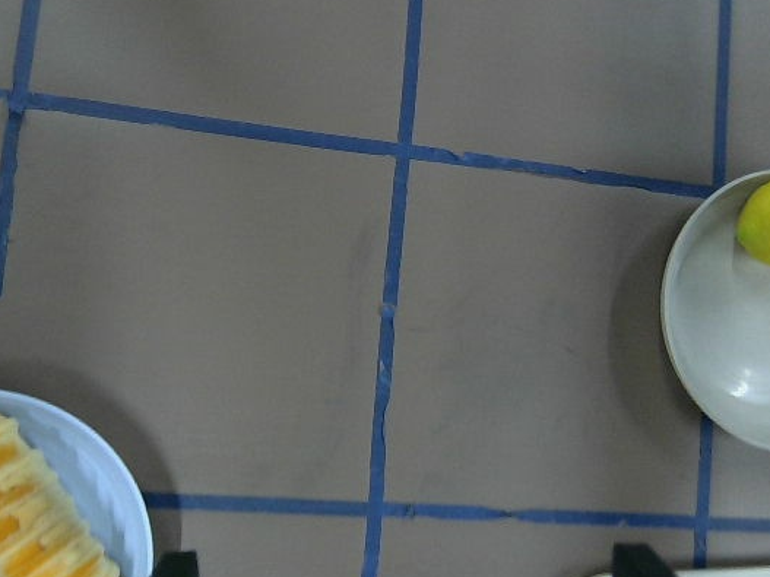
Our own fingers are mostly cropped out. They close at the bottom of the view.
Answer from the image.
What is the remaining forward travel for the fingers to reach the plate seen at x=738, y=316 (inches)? Roughly 12.9 in
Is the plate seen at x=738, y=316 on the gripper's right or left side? Right
